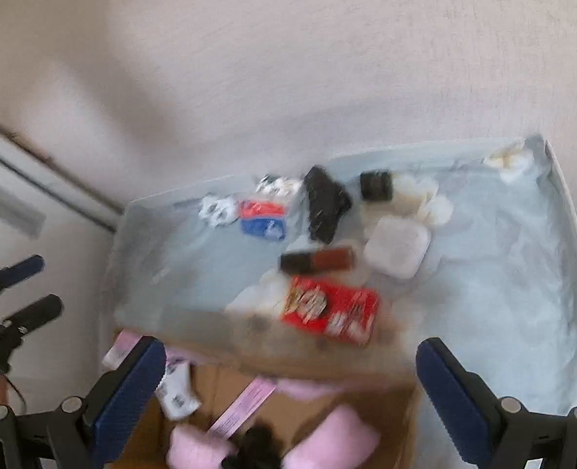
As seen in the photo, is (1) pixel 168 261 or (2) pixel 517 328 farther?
(1) pixel 168 261

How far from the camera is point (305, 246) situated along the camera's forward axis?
33.4 cm

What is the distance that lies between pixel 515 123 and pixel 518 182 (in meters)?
0.065

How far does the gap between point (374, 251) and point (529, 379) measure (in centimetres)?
20.5

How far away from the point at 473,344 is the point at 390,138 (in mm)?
232

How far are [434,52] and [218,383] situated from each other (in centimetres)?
40.1

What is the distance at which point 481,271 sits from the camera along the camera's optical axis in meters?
0.242

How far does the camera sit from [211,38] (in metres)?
0.229

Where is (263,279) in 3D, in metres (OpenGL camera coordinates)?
(-0.028, -0.050, -0.338)

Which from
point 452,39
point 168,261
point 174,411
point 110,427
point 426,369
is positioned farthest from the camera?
point 168,261

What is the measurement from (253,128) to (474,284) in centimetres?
28.5

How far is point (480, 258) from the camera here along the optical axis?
0.248m

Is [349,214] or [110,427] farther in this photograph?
[349,214]

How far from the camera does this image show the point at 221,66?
258mm

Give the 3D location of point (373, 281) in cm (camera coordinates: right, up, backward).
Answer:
(8.4, -4.6, -28.6)

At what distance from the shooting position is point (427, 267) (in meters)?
0.268

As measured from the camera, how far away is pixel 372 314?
0.871ft

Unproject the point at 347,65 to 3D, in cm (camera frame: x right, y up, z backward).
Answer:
(5.5, 16.0, -24.8)

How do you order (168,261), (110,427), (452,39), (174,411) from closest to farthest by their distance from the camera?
(110,427) → (452,39) → (174,411) → (168,261)

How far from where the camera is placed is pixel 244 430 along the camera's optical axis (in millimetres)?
269

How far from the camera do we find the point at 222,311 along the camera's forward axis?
13.47 inches

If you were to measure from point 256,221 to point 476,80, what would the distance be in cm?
29.3
